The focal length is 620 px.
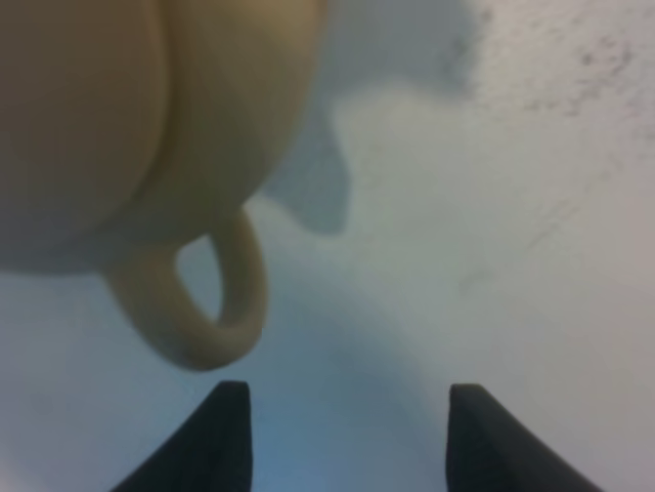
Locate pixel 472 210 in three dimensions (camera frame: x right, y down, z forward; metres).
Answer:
(0.041, -0.009, 0.174)

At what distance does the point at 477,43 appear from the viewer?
148 mm

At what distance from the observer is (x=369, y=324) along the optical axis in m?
0.199

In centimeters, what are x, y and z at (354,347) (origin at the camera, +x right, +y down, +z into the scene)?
(0.9, 3.4, 20.5)

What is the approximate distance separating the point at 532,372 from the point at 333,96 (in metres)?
0.119

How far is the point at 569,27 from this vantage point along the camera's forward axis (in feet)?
0.472

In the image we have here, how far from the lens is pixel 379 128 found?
0.159 meters

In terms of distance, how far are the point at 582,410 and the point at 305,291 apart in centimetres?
10.9

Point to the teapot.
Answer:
[122,113]

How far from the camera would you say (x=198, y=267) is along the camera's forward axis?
185 millimetres

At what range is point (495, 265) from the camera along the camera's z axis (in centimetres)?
18.5

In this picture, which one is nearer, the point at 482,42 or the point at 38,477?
the point at 482,42

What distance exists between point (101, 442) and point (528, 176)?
175mm

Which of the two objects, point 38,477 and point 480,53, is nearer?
point 480,53

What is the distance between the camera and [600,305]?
0.192 m

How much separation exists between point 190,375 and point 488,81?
13.4 cm

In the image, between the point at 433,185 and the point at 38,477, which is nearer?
the point at 433,185

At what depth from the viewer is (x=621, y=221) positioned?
173 millimetres
